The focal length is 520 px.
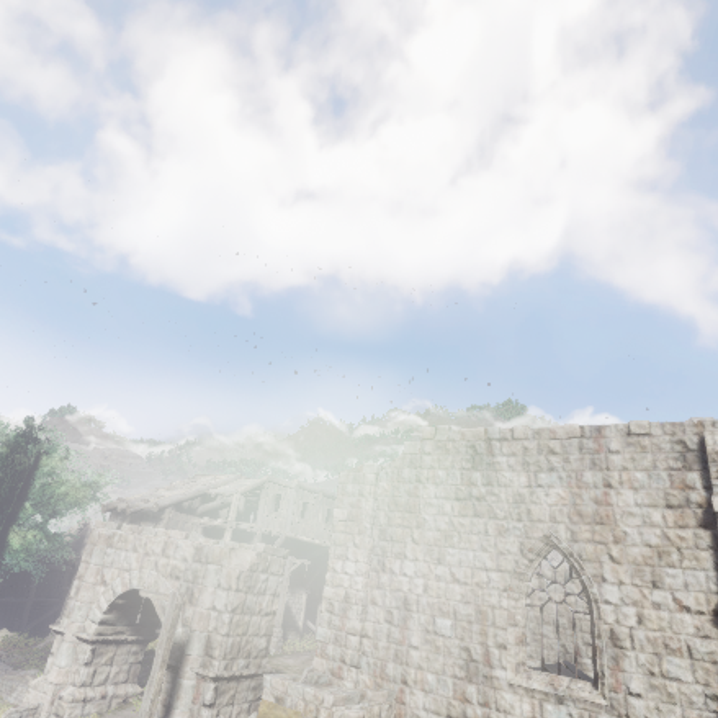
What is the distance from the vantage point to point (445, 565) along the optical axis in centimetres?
1391

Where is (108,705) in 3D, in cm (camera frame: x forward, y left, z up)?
(1830, 874, -1216)

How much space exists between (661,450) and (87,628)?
19009 millimetres

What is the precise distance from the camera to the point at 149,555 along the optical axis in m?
18.5

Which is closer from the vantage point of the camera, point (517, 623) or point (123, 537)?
point (517, 623)

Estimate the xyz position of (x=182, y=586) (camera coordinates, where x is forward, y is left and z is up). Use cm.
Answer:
(1735, 586, -759)

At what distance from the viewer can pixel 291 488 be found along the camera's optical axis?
30.7 m

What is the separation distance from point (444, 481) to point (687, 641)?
630cm

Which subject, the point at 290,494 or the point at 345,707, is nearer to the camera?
the point at 345,707

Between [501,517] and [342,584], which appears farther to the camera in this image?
[342,584]

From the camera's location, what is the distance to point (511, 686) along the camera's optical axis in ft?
39.6

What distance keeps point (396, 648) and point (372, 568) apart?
2.08 metres

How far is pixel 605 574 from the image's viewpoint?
39.1ft

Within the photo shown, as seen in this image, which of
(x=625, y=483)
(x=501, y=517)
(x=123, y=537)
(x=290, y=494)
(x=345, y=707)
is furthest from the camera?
(x=290, y=494)

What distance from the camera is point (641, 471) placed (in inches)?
486

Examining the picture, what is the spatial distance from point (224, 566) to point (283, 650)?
1472cm

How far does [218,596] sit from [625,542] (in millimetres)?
11926

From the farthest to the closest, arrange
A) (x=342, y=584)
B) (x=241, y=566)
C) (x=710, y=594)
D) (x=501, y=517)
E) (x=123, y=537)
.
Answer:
(x=123, y=537)
(x=241, y=566)
(x=342, y=584)
(x=501, y=517)
(x=710, y=594)

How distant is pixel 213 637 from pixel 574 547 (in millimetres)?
10977

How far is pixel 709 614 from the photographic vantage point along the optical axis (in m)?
10.7

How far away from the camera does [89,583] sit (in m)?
19.0

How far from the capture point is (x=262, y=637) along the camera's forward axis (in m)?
17.5

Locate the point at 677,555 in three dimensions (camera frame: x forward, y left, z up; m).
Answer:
(11.34, -6.80, -4.24)
